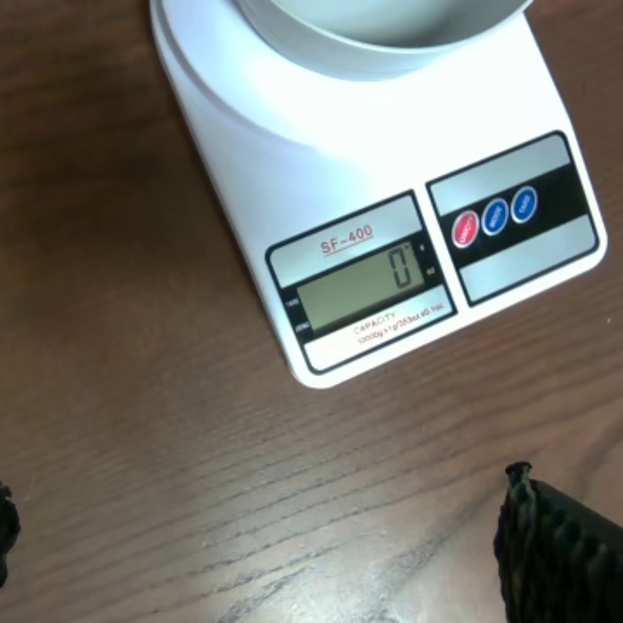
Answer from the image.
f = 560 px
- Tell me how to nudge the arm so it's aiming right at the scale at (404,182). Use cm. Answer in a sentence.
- Depth aside, aligning with the scale at (404,182) needs a move of 5.9 cm to the right and 1.9 cm up.
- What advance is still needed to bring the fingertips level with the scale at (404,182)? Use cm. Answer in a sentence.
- Along where the gripper points, the separation between its tips and the scale at (404,182) is 15.9 cm.
